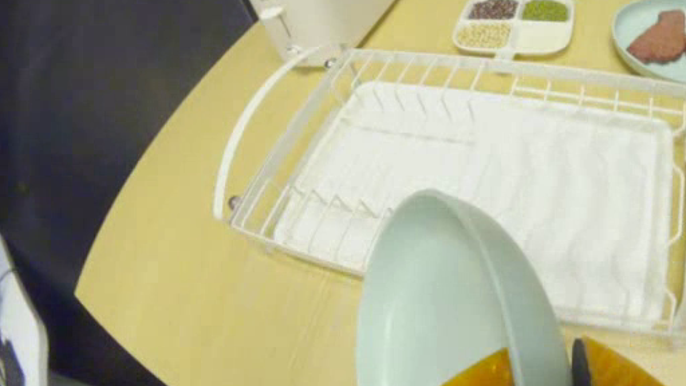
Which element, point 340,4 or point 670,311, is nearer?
point 670,311

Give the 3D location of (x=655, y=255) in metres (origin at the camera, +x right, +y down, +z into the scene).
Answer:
(0.245, 0.063, 0.277)

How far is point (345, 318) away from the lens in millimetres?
387

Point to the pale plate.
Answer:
(450, 312)

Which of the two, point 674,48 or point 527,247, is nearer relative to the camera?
point 527,247

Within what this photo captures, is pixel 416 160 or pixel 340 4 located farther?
pixel 340 4

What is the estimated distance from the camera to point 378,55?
0.467 metres

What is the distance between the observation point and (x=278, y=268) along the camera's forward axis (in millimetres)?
452

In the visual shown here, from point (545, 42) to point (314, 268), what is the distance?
0.416 meters

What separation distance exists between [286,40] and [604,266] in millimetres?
505

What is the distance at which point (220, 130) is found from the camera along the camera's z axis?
0.650 meters

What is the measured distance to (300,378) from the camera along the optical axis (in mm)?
373

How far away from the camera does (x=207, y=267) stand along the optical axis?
501 millimetres

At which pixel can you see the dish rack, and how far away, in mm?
(491, 165), 396 mm

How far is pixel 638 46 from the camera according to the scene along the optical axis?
0.408 metres

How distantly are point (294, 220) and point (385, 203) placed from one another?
10.6cm

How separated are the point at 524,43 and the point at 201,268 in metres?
0.516

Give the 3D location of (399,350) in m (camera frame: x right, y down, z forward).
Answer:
(0.027, 0.111, 0.255)

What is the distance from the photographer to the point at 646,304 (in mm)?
261
